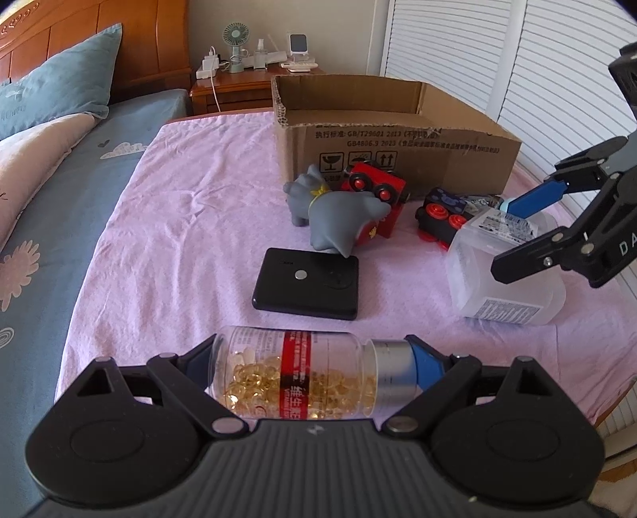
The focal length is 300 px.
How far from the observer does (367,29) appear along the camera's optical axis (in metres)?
1.01

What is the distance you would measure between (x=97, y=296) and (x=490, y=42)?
0.96 meters

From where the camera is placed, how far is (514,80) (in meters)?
0.48

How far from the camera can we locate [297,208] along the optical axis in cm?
22.6

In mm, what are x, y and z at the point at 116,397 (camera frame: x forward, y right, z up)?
(61, -53, -35)

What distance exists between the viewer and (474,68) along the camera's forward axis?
2.043 feet

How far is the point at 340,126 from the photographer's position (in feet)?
0.69

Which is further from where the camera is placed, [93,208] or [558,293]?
[93,208]

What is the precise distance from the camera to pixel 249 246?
230 mm

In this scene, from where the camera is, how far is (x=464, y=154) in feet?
0.80

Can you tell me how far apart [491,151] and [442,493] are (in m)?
0.30

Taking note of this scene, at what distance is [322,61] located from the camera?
111.5cm

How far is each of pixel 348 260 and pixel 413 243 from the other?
0.219 feet

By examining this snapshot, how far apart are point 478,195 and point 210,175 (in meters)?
0.29

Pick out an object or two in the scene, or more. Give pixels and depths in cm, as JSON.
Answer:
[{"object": "nightstand", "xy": [247, 79], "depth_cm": 81.8}, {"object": "grey toy elephant", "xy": [335, 215], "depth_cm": 19.9}, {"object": "pink cloth", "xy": [178, 239], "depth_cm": 23.2}]

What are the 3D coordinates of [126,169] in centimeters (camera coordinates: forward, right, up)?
(47.8, -37.4, 19.5)

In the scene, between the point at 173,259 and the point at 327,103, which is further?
the point at 327,103
